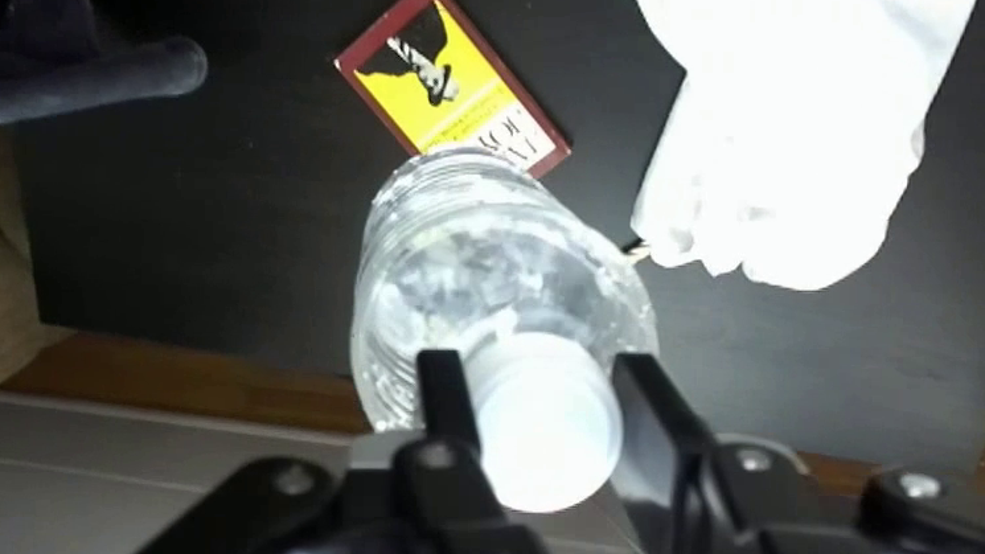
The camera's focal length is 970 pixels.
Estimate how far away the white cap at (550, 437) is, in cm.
16.7
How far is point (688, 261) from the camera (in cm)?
79.5
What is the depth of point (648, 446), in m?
0.152
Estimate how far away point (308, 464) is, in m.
0.124
